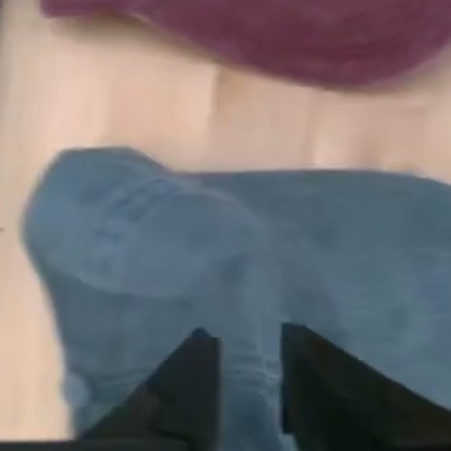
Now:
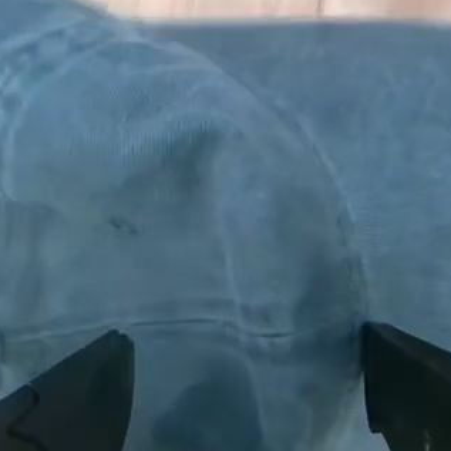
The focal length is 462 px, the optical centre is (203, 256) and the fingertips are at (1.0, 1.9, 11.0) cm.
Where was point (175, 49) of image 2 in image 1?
[219, 198]
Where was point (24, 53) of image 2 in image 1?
[128, 203]
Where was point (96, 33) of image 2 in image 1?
[167, 187]
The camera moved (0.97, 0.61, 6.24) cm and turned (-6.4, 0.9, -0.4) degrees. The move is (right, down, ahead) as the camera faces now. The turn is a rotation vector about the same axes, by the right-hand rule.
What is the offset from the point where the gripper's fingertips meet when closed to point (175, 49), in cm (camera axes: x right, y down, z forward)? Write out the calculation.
Same point in image 1: (219, 198)
Lens distortion: small
Without the rotation = (219, 198) rotated by (6.4, -0.9, 0.4) degrees = (213, 145)
Shift in y = 145 - 49 = 96 px
Pixels from centre = 145 - 256 = -111 px
Depth = (focal length × move down - pixels from centre × move ahead) / shift = (462 × 0.61 - (-111) × 6.24) / 96 = (281.82 - (-692.64)) / 96 = 974.46 / 96 = 10.2 cm
Right of the camera = (x - centre x) × depth / focal length = (175 - 203) × 10.2 / 462 = -0.6 cm
Down from the camera = (y - centre y) × depth / focal length = (49 - 256) × 10.2 / 462 = -4.6 cm
Offset = (right, down, depth) - fingertips = (-0.6, -4.6, 10.2) - (1.0, 1.9, 11.0) = (-1.6, -6.5, -0.8) cm
Would the fingertips close on that exact spot? no
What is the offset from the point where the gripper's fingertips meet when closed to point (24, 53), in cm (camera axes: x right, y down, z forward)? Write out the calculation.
Same point in image 1: (128, 203)
Lens distortion: small
Without the rotation = (128, 203) rotated by (6.4, -0.9, 0.4) degrees = (120, 149)
Shift in x = 120 - 24 = 96 px
Pixels from centre = 120 - 203 = -83 px
Depth = (focal length × move right - pixels from centre × move ahead) / shift = (462 × 0.97 - (-83) × 6.24) / 96 = (448.14 - (-517.92)) / 96 = 966.06 / 96 = 10.1 cm
Right of the camera = (x - centre x) × depth / focal length = (24 - 203) × 10.1 / 462 = -3.9 cm
Down from the camera = (y - centre y) × depth / focal length = (53 - 256) × 10.1 / 462 = -4.4 cm
Offset = (right, down, depth) - fingertips = (-3.9, -4.4, 10.1) - (1.0, 1.9, 11.0) = (-4.9, -6.3, -0.9) cm
Would the fingertips close on that exact spot? no
